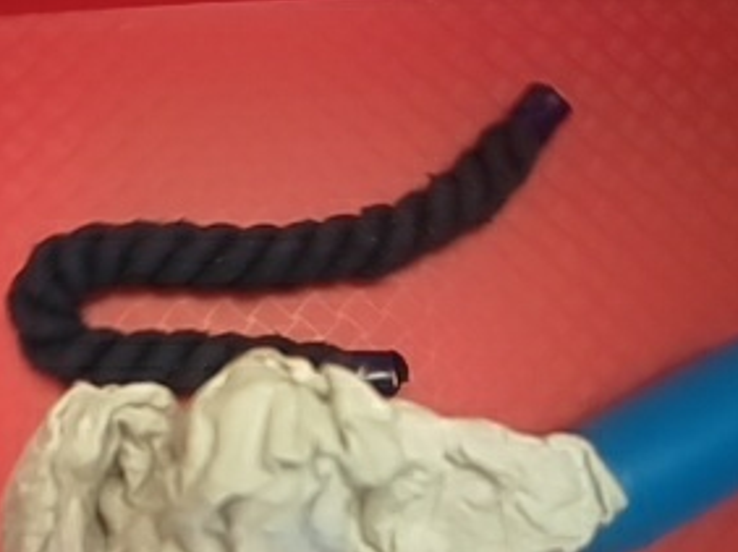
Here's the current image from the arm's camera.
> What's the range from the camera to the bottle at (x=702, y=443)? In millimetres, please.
229 millimetres
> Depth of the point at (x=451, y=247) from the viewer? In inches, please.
10.1 inches
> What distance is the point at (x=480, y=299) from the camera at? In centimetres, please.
25.5 centimetres
